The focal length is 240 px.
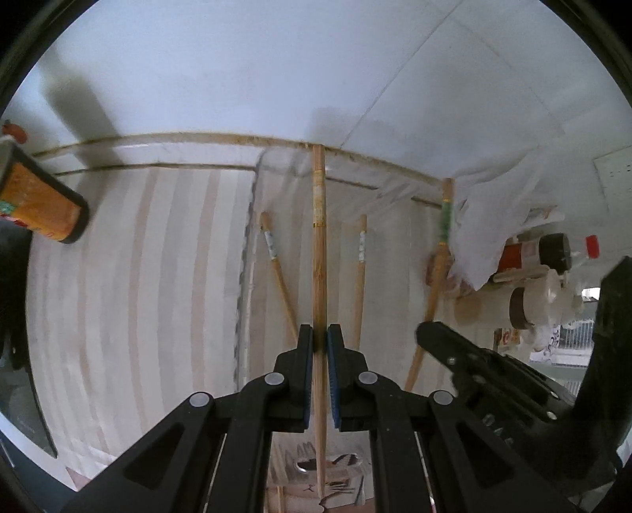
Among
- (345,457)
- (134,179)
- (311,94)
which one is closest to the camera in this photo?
(311,94)

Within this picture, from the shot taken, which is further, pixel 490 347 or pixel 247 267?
pixel 490 347

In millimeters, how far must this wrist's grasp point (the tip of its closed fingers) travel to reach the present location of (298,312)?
129

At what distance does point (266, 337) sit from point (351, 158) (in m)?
0.215

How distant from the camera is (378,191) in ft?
0.983

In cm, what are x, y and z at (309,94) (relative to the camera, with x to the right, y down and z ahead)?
(-0.7, -14.3, 16.4)

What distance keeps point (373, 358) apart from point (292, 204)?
8.10 inches

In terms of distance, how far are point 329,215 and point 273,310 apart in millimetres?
125

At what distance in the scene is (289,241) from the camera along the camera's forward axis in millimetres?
262

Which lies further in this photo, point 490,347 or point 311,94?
point 490,347

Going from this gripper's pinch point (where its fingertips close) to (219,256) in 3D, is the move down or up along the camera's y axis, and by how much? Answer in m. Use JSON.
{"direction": "up", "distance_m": 0.047}

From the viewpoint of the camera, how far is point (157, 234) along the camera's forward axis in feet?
0.724

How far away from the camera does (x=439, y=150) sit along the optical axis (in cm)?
22.0

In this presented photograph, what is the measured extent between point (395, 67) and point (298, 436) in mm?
374

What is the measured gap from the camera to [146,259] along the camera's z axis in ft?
0.704

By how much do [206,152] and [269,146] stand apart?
0.234 feet

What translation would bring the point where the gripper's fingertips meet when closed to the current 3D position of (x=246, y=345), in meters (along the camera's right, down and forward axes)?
(-0.074, 0.046, 0.106)

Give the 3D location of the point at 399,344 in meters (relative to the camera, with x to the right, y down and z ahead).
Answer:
(0.104, 0.098, 0.288)

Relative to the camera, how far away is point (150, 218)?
0.719 ft

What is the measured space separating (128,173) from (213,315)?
20.5 centimetres

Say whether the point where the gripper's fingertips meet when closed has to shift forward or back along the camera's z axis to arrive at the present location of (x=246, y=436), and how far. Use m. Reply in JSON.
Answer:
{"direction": "back", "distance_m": 0.081}

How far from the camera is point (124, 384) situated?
18.7 centimetres

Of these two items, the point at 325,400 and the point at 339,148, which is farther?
the point at 339,148

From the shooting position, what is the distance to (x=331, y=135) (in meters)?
0.219

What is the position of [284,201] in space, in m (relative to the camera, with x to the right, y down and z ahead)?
(-0.037, -0.074, 0.264)

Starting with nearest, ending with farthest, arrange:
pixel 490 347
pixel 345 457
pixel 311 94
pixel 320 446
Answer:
pixel 320 446 < pixel 311 94 < pixel 345 457 < pixel 490 347

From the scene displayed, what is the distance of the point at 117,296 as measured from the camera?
0.199 m
